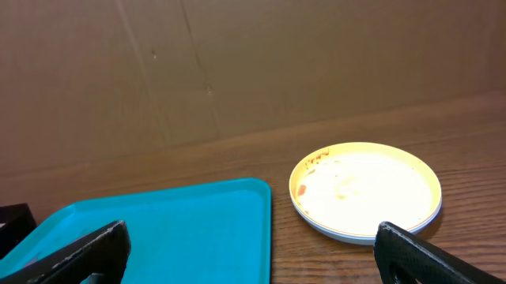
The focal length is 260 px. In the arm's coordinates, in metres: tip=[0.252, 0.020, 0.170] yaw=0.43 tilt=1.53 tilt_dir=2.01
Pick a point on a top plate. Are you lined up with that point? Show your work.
Top plate: at (362, 184)
Spot straight below the gripper: below the image
Gap right in the image ≈ 0.119 m
Gap up in the image ≈ 0.223 m
Image right, in the arm's axes = (cos(yaw), sin(yaw)) = (cos(0.43), sin(0.43)) = (0.909, 0.417)
Image up, in the arm's axes = (-sin(yaw), cos(yaw)) = (-0.417, 0.909)
Move = gap right * image right + gap up * image up = 0.119 * (0.909, 0.417) + 0.223 * (-0.417, 0.909) = (0.015, 0.252) m
Goal = tip + move = (0.252, 0.020) + (0.015, 0.252) = (0.267, 0.272) m
Distance to move = sqrt(0.015^2 + 0.252^2) = 0.252 m
Lined up (within 0.02 m)? 0.252 >= 0.02, so no
